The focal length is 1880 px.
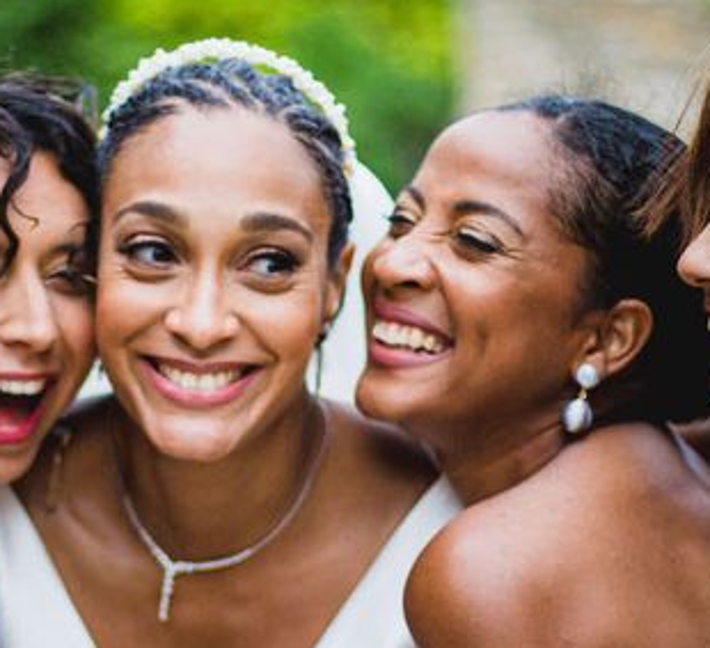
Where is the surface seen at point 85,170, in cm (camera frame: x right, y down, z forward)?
(-50, -28, 349)

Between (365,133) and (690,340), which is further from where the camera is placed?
(365,133)

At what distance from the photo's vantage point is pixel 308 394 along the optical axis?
3.78 meters

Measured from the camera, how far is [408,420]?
333cm

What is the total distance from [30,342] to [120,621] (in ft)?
1.89

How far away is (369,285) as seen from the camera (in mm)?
3404

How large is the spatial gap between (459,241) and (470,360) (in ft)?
0.69

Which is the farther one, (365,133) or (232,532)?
(365,133)

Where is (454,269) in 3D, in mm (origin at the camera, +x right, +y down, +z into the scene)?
(172, -93, 3290)

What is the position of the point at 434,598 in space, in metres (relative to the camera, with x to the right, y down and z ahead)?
(0.12, 0.42, 2.88)

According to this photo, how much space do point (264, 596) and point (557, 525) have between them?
78 cm

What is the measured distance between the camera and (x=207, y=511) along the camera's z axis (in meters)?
3.49

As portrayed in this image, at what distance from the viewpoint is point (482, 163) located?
11.0 ft

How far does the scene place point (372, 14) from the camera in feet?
54.2

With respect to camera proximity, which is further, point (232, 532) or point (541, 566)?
point (232, 532)

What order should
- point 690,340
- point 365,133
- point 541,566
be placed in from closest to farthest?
point 541,566, point 690,340, point 365,133

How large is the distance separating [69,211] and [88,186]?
0.08 metres

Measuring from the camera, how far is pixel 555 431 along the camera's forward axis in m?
3.38

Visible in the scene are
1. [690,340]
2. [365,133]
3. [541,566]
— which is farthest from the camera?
[365,133]

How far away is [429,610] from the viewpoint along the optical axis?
288 cm

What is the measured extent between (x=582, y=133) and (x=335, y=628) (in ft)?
3.25

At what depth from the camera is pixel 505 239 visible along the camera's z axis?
10.8ft

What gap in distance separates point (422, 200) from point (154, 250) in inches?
19.2
